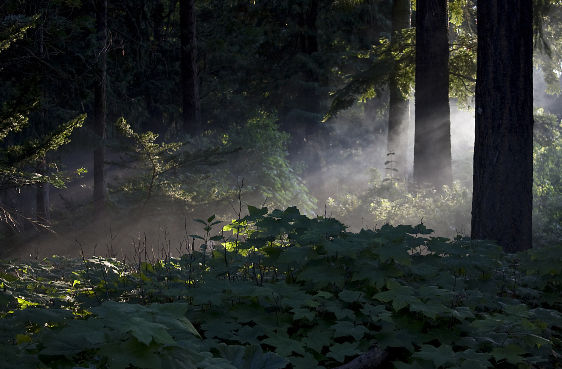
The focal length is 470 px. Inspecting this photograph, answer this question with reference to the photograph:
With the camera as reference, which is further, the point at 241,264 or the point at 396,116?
the point at 396,116

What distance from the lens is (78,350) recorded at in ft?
6.23

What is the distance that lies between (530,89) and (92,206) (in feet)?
41.8

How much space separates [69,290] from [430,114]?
9.17 meters

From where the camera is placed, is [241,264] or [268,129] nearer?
[241,264]

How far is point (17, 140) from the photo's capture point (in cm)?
1280

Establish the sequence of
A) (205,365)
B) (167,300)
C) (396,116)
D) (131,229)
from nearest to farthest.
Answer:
(205,365), (167,300), (131,229), (396,116)

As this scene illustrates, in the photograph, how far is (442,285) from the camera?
11.0ft

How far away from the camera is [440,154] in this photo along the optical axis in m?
11.4

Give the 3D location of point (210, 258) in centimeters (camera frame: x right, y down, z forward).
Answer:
(-62, 65, 414)

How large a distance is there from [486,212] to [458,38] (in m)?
8.19

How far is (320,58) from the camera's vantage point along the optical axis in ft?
76.2

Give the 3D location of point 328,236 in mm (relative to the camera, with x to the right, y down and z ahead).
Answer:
(363, 396, 3564)

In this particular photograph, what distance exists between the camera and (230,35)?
19.8 m

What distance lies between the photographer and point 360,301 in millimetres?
3073

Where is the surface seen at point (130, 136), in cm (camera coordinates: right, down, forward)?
(-307, -98, 960)

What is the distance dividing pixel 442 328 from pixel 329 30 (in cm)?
2278

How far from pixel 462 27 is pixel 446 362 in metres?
15.7

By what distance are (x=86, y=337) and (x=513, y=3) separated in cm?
599

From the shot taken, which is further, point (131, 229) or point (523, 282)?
point (131, 229)

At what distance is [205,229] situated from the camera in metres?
3.51

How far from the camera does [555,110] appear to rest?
38.7 meters

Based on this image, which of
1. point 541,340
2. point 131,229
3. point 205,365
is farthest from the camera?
point 131,229
